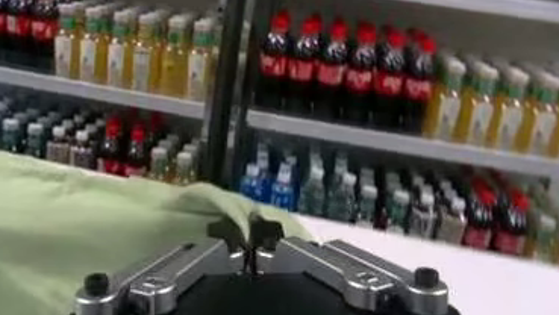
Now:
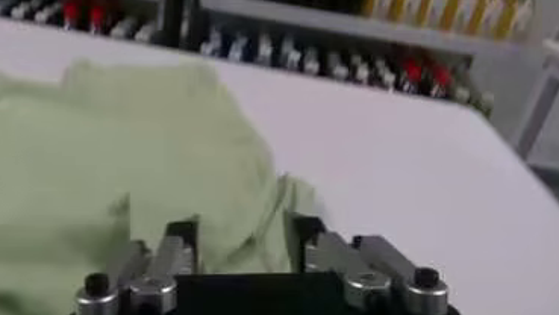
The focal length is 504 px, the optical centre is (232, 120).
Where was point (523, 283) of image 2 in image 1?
out of view
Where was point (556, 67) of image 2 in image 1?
out of view
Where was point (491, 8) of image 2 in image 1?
out of view
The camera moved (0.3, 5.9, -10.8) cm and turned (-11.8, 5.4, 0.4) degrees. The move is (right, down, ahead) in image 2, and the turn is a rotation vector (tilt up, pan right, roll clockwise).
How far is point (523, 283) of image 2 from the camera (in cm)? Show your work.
In image 1: out of view, so can't triangulate
Depth by eye: about 35.8 cm
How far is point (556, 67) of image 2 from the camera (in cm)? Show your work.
In image 1: out of view, so can't triangulate
Depth by eye: about 114.5 cm
